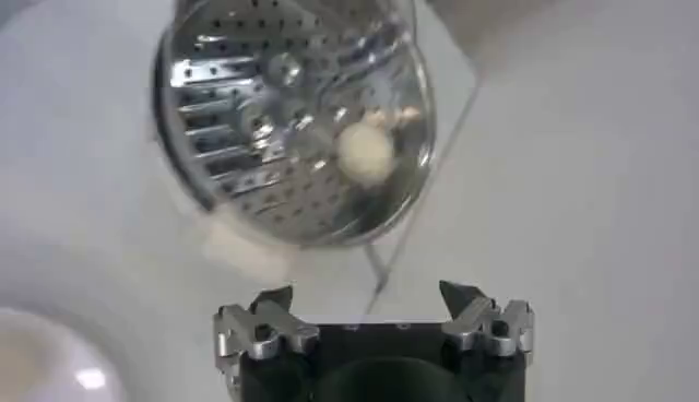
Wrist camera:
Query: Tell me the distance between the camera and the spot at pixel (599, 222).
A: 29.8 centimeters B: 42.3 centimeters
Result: B: 42.3 centimeters
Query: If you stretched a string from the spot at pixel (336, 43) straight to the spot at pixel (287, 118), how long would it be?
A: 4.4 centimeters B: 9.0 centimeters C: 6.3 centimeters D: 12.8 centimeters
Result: D: 12.8 centimeters
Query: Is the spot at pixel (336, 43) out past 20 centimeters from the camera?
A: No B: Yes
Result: B: Yes
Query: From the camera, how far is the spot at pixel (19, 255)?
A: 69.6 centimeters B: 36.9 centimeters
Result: B: 36.9 centimeters
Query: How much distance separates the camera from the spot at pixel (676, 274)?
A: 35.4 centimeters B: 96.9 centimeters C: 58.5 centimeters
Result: A: 35.4 centimeters
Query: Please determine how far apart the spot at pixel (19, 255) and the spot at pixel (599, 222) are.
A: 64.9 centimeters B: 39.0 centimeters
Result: A: 64.9 centimeters
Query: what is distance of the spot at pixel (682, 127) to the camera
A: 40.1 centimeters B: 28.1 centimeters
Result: A: 40.1 centimeters
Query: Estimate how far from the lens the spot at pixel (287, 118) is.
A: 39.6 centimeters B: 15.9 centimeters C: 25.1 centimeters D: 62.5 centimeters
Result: A: 39.6 centimeters
